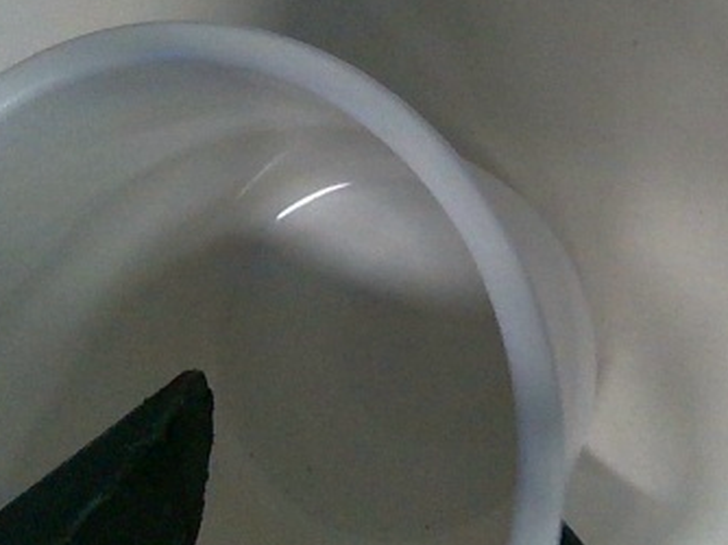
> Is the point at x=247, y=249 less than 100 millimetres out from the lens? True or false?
False
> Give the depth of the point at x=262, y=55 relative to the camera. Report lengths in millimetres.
99 millimetres
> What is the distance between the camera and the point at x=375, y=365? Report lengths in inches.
7.2 inches
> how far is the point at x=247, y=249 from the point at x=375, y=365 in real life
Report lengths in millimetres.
38 millimetres
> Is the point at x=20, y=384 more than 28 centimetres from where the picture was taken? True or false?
False
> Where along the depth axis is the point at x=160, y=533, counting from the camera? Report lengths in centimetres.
9.2 centimetres
